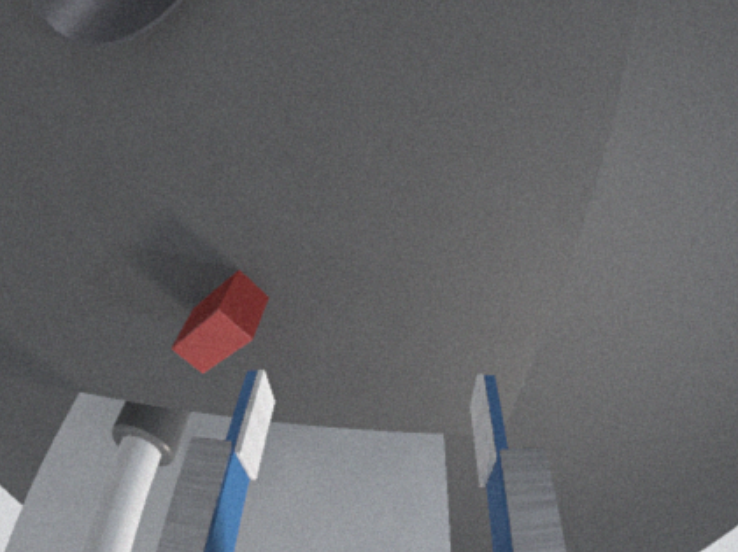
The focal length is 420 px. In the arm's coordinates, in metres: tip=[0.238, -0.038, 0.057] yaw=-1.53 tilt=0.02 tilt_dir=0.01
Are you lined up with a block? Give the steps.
Block: pixel (221, 323)
Spot straight below the gripper: (385, 203)
Gap right in the picture ≈ -0.109 m
Gap up in the picture ≈ -0.061 m
Picture right, in the arm's axes = (cos(yaw), sin(yaw)) = (cos(-1.53), sin(-1.53)) = (0.041, -0.999)
Picture up, in the arm's axes = (-sin(yaw), cos(yaw)) = (0.999, 0.041)
Move = gap right × picture right + gap up × picture up = -0.109 × (0.041, -0.999) + (-0.061) × (0.999, 0.041) = (-0.065, 0.106) m
Target = tip + move = (0.238, -0.038) + (-0.065, 0.106) = (0.173, 0.068) m
Distance to move = √((-0.065)² + 0.106²) = 0.124 m
Lined up (within 0.02 m)? 0.124 ≥ 0.02, so no
